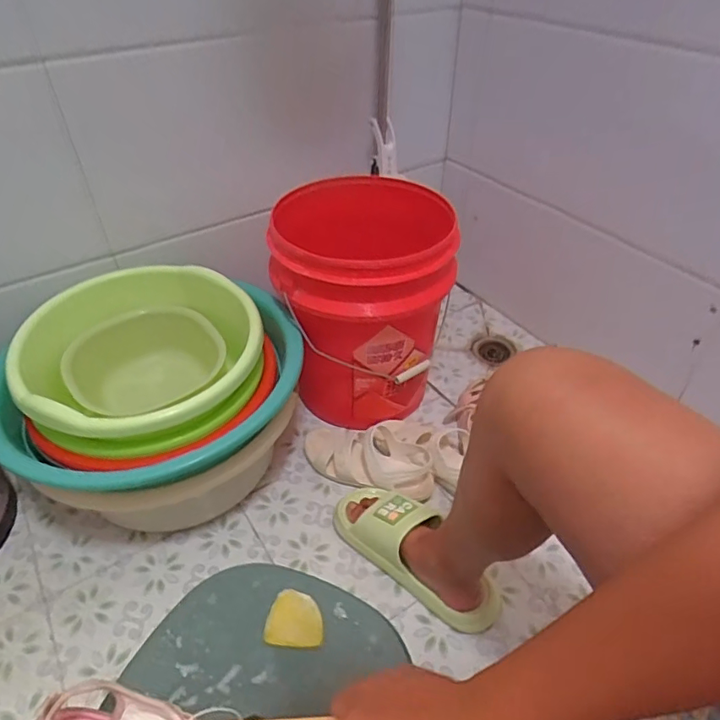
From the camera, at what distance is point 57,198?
944mm

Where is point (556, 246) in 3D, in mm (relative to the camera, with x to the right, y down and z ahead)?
(428, -248, 1145)

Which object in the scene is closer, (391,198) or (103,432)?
(103,432)

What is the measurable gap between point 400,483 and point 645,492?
21.69 inches

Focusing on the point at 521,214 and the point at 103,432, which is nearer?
the point at 103,432

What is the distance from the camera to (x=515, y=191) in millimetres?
1143

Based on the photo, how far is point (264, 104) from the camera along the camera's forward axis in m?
1.122

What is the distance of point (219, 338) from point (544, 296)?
799 mm

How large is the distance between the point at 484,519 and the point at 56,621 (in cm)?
64.2

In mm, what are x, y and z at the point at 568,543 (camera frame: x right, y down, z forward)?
(167, 147, 422)

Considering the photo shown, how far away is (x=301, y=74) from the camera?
981 millimetres

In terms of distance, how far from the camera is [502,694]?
0.302m

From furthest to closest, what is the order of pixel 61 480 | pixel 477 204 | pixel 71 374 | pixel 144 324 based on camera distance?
pixel 477 204 → pixel 144 324 → pixel 71 374 → pixel 61 480

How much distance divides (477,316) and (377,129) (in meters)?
0.510

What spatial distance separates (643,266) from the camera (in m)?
0.929

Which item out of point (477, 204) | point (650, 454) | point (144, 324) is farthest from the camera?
point (477, 204)

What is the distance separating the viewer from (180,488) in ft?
2.418

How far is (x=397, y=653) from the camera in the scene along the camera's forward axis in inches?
17.78

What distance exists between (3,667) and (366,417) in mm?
655

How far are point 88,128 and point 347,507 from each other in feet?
2.435

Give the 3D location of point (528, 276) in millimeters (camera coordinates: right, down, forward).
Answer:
(413, -204, 1289)

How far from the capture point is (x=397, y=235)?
1034 mm

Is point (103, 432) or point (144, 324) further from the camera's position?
point (144, 324)
